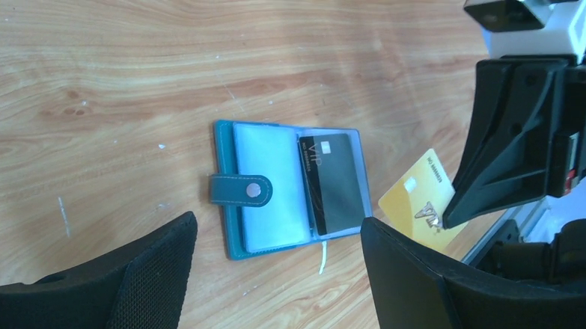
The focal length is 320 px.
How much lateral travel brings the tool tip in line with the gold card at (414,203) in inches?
4 to the right

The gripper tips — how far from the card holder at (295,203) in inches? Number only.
5

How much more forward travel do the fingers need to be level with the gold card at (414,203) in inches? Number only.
2

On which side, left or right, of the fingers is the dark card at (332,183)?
right

